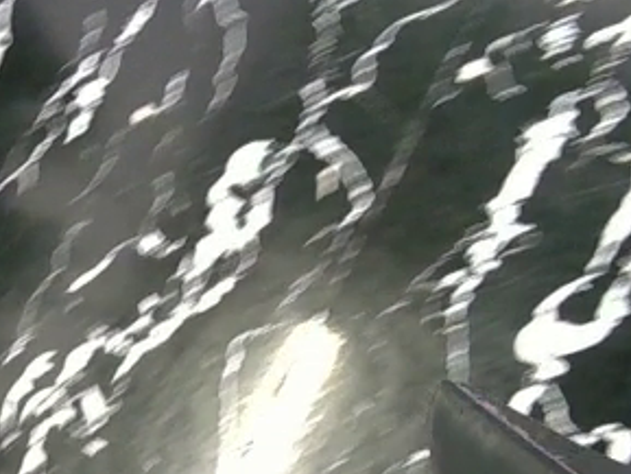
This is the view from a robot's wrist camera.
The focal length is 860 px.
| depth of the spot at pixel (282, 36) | 13.9 in |
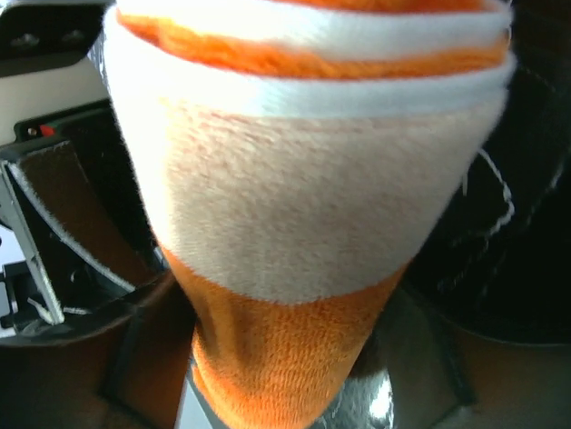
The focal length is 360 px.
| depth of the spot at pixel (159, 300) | 3.9 in |
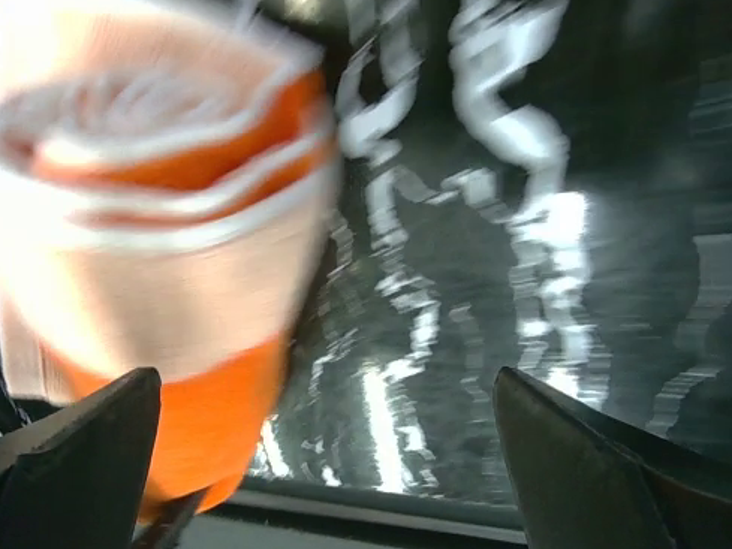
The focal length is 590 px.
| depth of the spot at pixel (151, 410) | 5.5 in |
